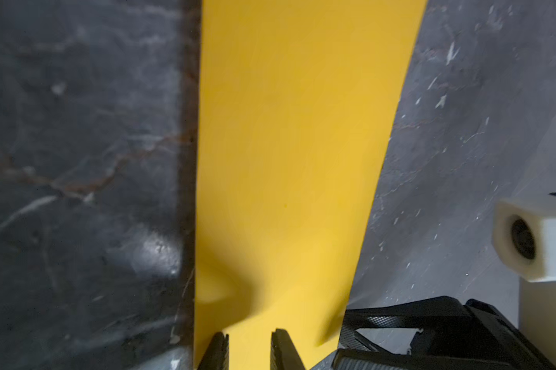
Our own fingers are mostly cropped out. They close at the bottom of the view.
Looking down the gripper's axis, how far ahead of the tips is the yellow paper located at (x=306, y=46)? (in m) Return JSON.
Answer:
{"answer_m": 0.026}
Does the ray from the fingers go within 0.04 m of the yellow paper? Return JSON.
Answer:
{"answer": false}
